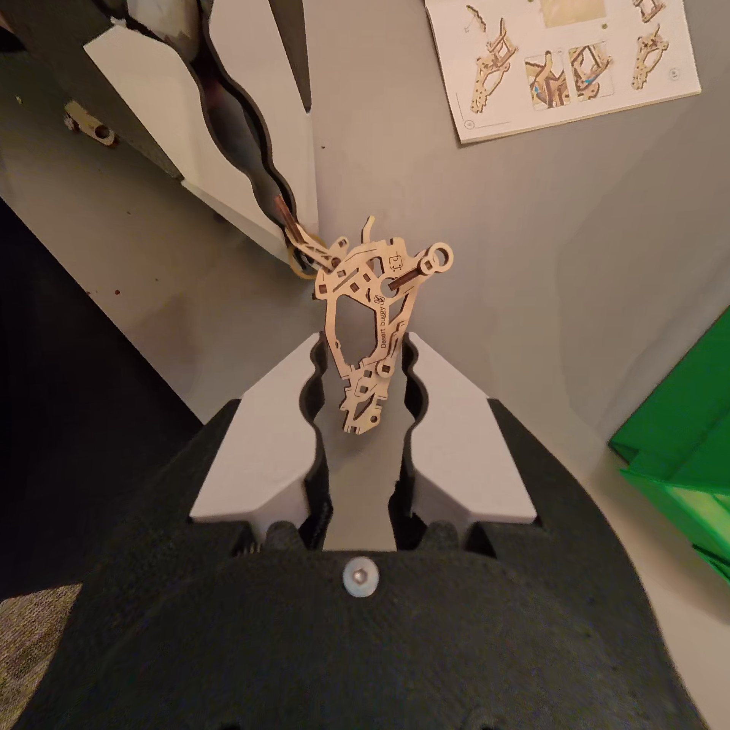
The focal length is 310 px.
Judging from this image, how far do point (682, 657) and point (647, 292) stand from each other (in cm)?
23.5

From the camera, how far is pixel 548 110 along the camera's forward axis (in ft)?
0.635

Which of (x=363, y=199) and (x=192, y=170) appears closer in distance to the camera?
(x=192, y=170)

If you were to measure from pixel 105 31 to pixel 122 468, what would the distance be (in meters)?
0.214

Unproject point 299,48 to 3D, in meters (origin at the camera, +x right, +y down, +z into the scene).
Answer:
(-0.025, -0.122, 0.118)

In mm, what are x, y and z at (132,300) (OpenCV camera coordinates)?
(-137, -38, 181)

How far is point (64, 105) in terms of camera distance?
7.04 inches

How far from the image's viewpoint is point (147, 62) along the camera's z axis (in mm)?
104

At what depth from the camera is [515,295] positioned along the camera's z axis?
0.193m

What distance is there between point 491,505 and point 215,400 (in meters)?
0.166

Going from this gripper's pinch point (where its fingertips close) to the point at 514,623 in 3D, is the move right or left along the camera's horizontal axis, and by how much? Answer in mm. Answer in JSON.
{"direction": "right", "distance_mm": 21}

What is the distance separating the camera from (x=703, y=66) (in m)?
0.200

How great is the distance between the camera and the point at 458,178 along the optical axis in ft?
0.630

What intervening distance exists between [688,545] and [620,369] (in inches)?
4.77

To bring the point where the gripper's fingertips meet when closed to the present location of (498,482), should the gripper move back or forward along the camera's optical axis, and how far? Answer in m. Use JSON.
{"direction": "back", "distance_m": 0.083}

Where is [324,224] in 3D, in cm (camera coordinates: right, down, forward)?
(-2.5, -8.6, 18.8)

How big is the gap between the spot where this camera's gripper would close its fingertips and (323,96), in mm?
156

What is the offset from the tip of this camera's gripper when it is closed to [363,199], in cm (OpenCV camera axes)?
(-0.1, -8.7, 3.6)

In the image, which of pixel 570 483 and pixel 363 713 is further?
pixel 570 483

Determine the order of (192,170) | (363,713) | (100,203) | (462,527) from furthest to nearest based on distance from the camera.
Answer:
(100,203), (192,170), (462,527), (363,713)

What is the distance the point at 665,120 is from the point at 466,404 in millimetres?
260

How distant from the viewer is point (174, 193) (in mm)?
183

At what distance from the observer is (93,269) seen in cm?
17.9

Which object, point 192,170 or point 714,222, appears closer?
point 192,170

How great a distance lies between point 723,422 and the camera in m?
0.144

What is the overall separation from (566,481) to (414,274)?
0.328 ft

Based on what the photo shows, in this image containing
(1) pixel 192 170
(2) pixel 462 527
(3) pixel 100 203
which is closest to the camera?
(2) pixel 462 527
